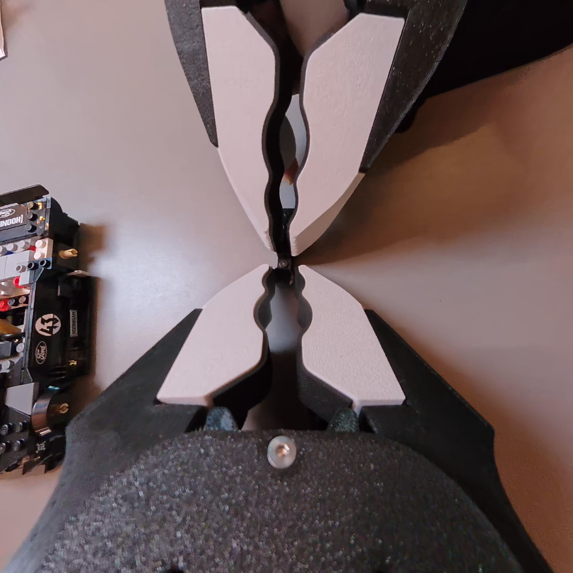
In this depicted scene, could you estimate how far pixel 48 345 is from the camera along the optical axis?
5.37 inches

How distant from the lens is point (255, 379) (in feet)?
0.227

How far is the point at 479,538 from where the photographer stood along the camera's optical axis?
0.039 meters

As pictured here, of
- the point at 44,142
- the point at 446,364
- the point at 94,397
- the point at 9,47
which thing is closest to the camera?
the point at 446,364

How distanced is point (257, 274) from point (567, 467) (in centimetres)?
16.6

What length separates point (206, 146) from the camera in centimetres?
18.0

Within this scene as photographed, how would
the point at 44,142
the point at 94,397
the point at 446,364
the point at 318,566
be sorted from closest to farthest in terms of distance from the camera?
the point at 318,566 < the point at 446,364 < the point at 94,397 < the point at 44,142

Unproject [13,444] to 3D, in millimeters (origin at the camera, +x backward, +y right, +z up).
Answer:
(-119, -135, -78)

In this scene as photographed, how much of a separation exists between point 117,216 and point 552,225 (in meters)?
0.276

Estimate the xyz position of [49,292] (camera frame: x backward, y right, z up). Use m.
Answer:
(-0.145, -0.143, -0.004)

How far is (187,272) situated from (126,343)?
0.059 m

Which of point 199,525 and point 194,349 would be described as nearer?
point 199,525

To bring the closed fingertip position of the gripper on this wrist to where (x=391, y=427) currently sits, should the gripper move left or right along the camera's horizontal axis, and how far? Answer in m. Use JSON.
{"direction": "right", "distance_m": 0.026}

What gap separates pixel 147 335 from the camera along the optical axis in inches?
5.98

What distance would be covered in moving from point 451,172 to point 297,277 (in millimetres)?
120

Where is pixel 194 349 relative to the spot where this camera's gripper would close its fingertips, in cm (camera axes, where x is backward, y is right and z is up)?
(6.7, -2.8, -2.9)

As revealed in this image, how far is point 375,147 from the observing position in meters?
0.087

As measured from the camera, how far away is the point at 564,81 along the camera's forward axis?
15.1cm

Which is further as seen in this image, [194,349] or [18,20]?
[18,20]

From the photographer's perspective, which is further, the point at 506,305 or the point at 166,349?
the point at 506,305

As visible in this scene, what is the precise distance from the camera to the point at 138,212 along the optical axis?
17.5cm

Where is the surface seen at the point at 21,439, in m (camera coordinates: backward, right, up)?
(-0.119, -0.131, -0.076)

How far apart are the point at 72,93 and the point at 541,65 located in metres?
0.363

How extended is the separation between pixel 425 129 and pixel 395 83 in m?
0.107

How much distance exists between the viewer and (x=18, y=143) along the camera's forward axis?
20.9 cm

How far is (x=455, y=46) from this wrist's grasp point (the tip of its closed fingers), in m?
0.174

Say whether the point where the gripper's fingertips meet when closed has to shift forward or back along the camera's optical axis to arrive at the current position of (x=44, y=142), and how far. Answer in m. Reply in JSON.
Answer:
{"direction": "forward", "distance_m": 0.062}
